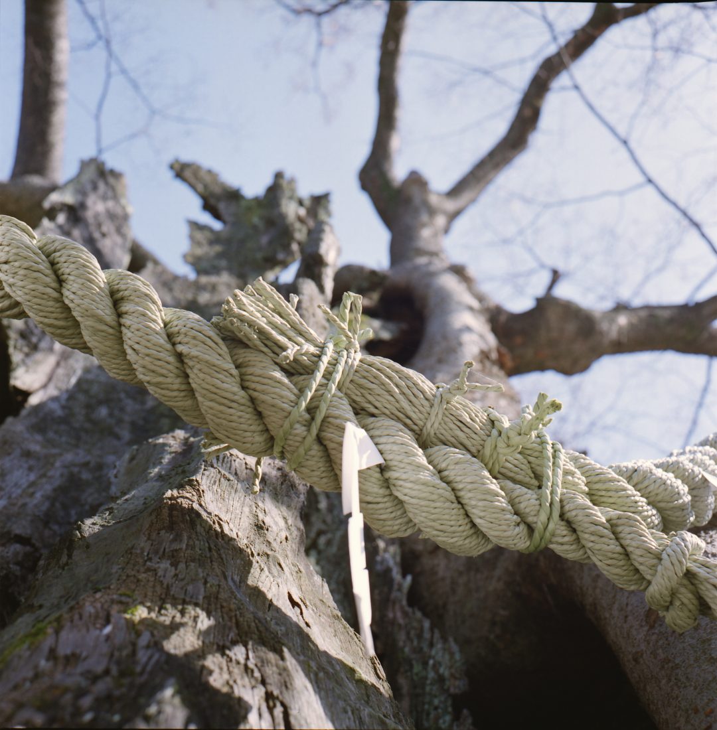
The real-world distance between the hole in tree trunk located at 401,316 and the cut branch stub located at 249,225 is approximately 0.4 metres.
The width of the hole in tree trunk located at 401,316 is 0.2 metres.
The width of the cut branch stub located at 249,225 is 0.3 metres.
